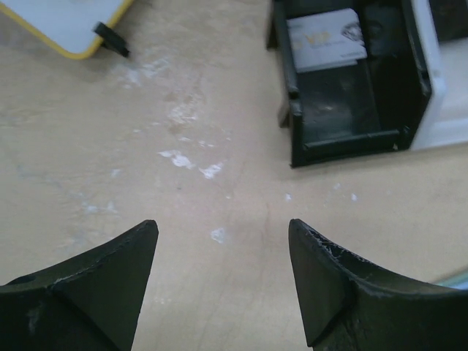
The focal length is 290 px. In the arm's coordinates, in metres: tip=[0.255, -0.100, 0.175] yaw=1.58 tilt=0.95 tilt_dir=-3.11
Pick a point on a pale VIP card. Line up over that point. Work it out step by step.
Pale VIP card: at (327, 40)
Going straight down, the gripper lands at: (233, 218)
Gap right in the image ≈ 0.104 m
Gap up in the image ≈ 0.194 m
Image right, in the arm's axes = (cos(yaw), sin(yaw)) = (cos(1.58), sin(1.58)) = (-0.009, 1.000)
Image up, in the arm's axes = (-sin(yaw), cos(yaw)) = (-1.000, -0.009)
Move = gap right × image right + gap up × image up = 0.104 × (-0.009, 1.000) + 0.194 × (-1.000, -0.009) = (-0.195, 0.102) m
Target = tip + move = (0.255, -0.100) + (-0.195, 0.102) = (0.060, 0.002) m
Distance to move = √((-0.195)² + 0.102²) = 0.220 m
Already lined up (within 0.02 m)? 0.220 ≥ 0.02, so no
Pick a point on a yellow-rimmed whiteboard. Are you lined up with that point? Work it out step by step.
Yellow-rimmed whiteboard: at (63, 23)
Going straight down, the gripper lands at: (233, 218)
Gap right in the image ≈ -0.168 m
Gap up in the image ≈ 0.194 m
Image right, in the arm's axes = (cos(yaw), sin(yaw)) = (cos(1.58), sin(1.58)) = (-0.009, 1.000)
Image up, in the arm's axes = (-sin(yaw), cos(yaw)) = (-1.000, -0.009)
Move = gap right × image right + gap up × image up = -0.168 × (-0.009, 1.000) + 0.194 × (-1.000, -0.009) = (-0.192, -0.170) m
Target = tip + move = (0.255, -0.100) + (-0.192, -0.170) = (0.063, -0.270) m
Distance to move = √((-0.192)² + (-0.170)²) = 0.256 m
Lined up (within 0.02 m)? 0.256 ≥ 0.02, so no
